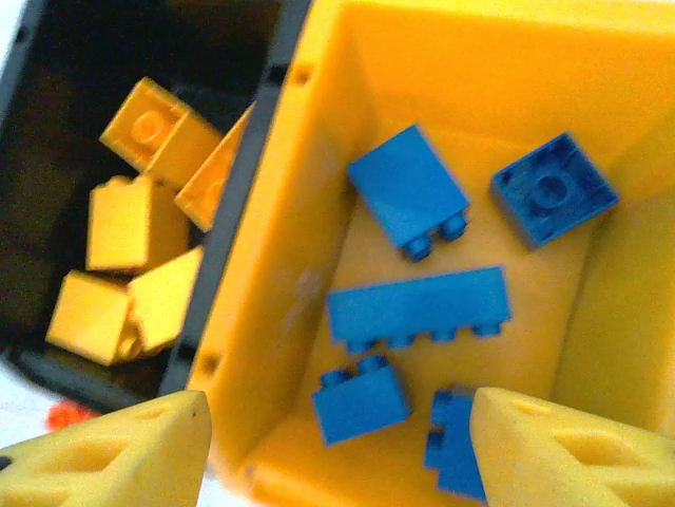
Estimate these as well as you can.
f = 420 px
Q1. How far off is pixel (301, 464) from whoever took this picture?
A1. 0.148 m

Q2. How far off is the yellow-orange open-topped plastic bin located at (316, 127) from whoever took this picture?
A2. 0.133 m

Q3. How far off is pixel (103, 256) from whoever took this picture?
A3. 0.191 m

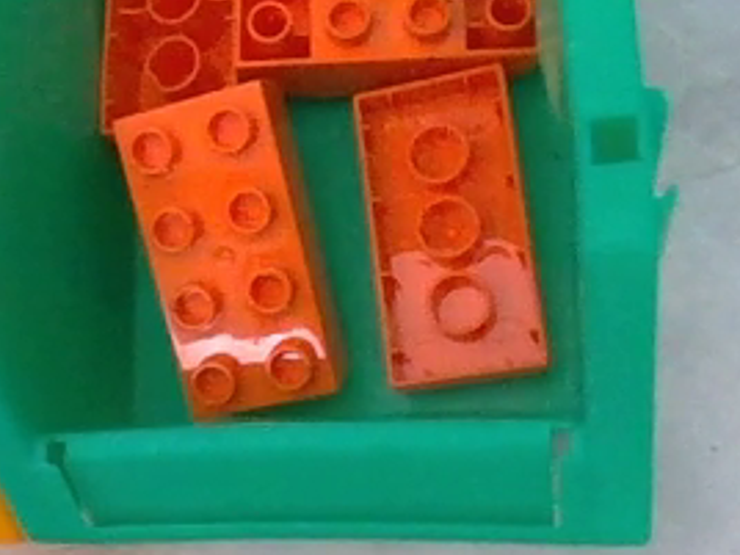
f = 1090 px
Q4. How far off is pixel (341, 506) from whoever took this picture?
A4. 0.198 m

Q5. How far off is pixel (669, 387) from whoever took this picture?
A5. 0.225 m

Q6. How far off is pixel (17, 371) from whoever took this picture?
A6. 0.194 m

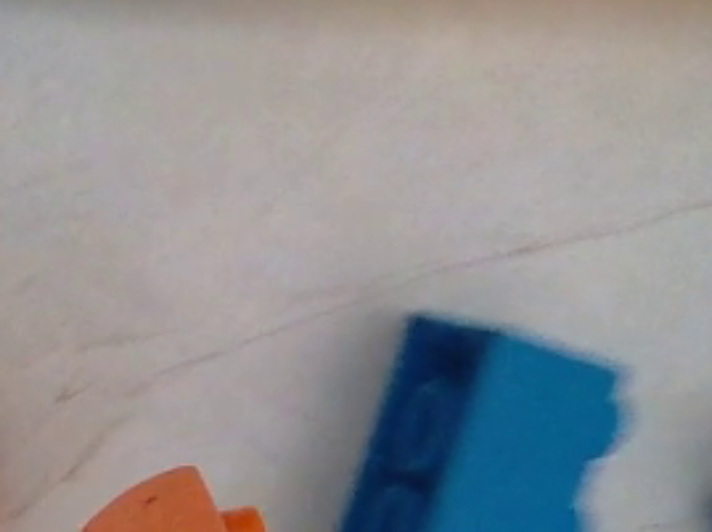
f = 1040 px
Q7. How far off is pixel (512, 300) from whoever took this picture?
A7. 0.172 m

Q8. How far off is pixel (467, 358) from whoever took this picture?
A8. 0.144 m

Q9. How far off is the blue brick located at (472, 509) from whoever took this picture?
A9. 0.137 m

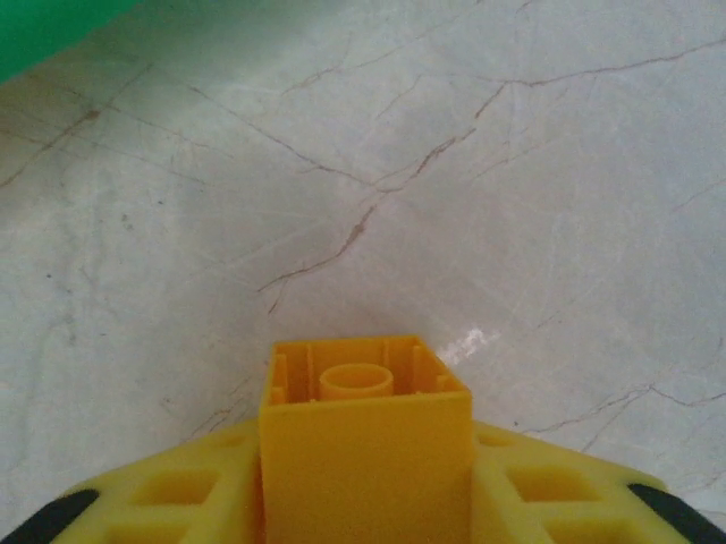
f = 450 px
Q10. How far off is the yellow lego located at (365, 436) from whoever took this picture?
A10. 0.066 m

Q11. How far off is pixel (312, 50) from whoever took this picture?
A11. 0.086 m

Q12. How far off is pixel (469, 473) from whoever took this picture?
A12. 0.069 m

